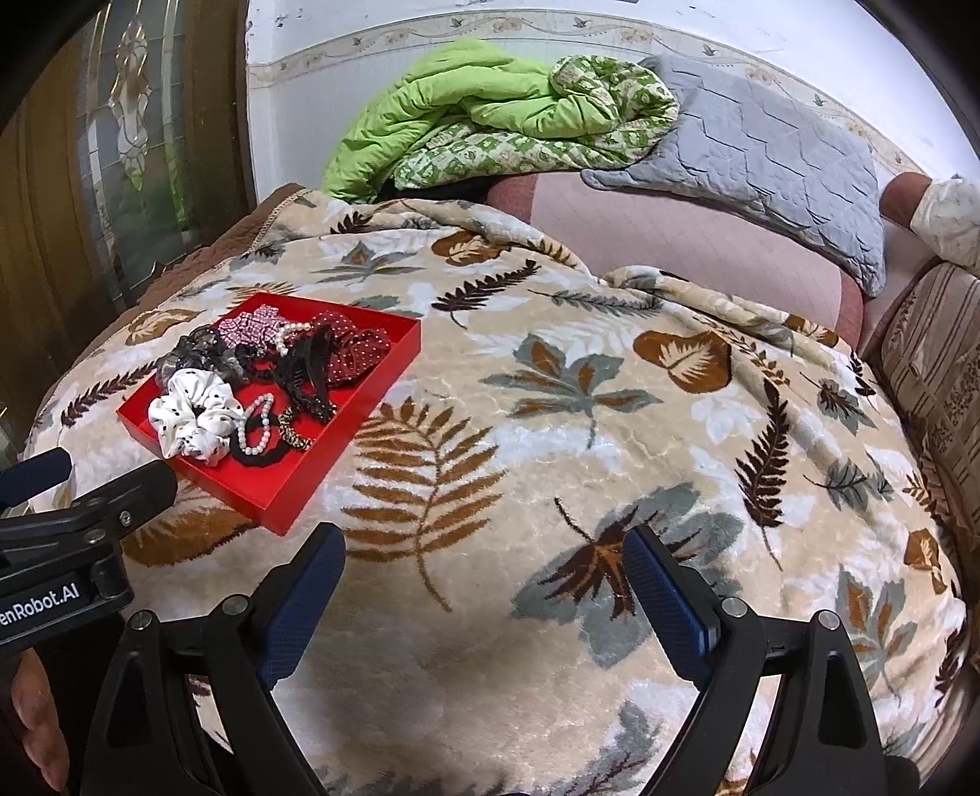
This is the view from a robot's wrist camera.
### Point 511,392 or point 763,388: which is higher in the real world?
point 763,388

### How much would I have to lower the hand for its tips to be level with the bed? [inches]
3.8

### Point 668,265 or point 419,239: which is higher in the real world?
point 668,265

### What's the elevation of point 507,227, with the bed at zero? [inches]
1.9

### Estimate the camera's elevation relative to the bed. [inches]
8.4

